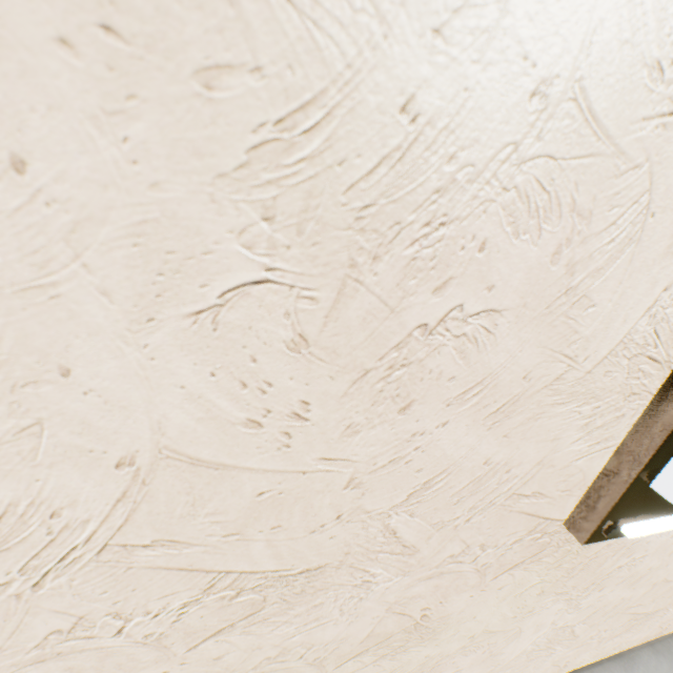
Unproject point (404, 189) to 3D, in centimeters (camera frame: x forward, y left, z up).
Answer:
(35, -7, 15)

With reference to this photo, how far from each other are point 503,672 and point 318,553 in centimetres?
130

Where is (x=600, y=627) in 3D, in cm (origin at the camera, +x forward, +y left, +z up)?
(137, -107, -118)

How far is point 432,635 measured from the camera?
3.01 ft

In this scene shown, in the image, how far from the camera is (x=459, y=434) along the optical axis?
55 cm

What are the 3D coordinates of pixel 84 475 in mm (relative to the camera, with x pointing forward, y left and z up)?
(397, 297, -164)

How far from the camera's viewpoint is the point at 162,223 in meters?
0.30

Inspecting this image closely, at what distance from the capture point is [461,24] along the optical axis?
294 mm

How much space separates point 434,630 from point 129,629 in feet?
2.51

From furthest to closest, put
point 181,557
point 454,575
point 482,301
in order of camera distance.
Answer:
point 454,575 > point 181,557 > point 482,301

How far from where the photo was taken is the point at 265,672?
29.5 inches

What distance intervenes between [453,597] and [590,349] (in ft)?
2.33

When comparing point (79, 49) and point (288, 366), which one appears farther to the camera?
point (288, 366)

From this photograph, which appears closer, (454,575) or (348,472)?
(348,472)

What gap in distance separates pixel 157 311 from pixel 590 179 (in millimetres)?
511

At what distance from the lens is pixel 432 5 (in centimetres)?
28

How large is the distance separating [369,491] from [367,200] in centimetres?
45

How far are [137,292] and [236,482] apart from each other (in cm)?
29

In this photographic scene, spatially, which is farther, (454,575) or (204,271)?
(454,575)

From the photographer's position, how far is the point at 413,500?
1.97ft

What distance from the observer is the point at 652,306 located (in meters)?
0.54

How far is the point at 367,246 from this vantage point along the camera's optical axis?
0.36 m

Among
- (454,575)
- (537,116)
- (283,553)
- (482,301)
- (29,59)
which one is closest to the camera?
(29,59)
